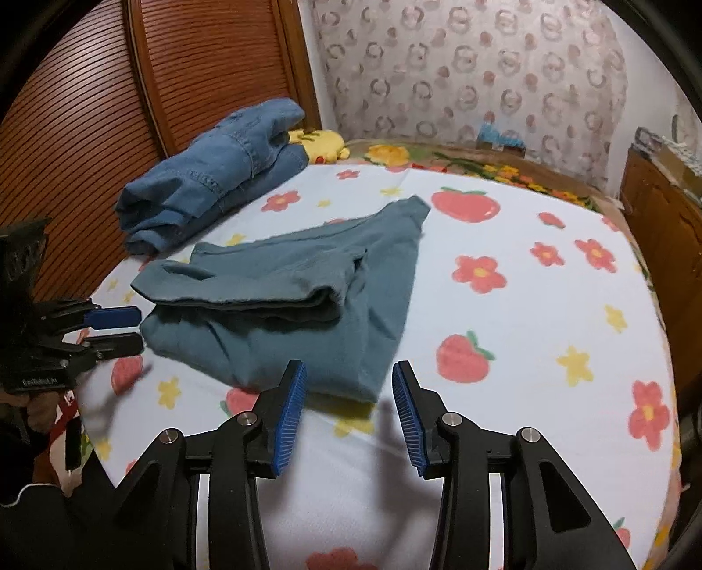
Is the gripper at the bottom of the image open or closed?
It is open.
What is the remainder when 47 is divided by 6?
The remainder is 5.
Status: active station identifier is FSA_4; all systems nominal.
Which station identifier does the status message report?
The status message reports the station identifier FSA_4.
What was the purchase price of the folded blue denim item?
The photo cannot show that.
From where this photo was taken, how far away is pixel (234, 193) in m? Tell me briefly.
Pixel (234, 193) sits 0.315m from the camera.
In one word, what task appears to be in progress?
Folding
